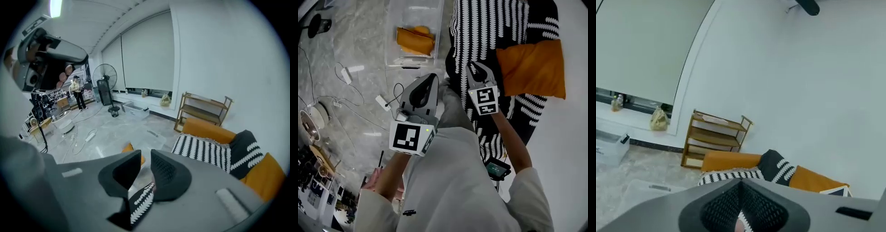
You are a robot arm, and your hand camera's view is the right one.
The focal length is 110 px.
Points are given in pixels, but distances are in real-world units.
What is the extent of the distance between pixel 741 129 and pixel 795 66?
0.978m

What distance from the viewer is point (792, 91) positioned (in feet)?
3.496

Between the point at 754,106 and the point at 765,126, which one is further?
the point at 754,106

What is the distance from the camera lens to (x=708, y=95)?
1288 mm

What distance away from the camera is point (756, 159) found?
1.006 m

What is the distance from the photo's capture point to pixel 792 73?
1.115 meters

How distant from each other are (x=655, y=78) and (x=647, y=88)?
0.158m

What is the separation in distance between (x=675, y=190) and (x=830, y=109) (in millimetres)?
1331

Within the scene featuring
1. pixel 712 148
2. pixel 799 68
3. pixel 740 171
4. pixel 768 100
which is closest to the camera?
pixel 740 171

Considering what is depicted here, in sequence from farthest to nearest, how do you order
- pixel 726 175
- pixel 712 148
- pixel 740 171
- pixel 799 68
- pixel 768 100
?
pixel 712 148, pixel 768 100, pixel 799 68, pixel 740 171, pixel 726 175

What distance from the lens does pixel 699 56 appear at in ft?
3.652

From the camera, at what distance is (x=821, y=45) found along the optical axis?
838 mm

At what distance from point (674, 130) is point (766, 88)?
132.8cm

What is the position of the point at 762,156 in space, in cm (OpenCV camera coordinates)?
(21.7, 42.0, 104.1)

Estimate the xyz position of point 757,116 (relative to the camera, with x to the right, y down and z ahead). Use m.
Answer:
(0.230, 0.009, 1.455)

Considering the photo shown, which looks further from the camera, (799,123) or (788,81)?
(788,81)

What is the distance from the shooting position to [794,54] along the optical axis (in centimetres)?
114.4

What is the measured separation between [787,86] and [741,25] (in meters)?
0.963

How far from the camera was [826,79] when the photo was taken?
0.758 m

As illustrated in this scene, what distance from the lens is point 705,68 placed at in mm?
1183

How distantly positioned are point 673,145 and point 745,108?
1120 millimetres

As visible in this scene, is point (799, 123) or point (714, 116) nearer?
point (799, 123)

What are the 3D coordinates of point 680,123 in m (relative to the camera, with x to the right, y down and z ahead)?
(-0.762, 0.082, 1.254)
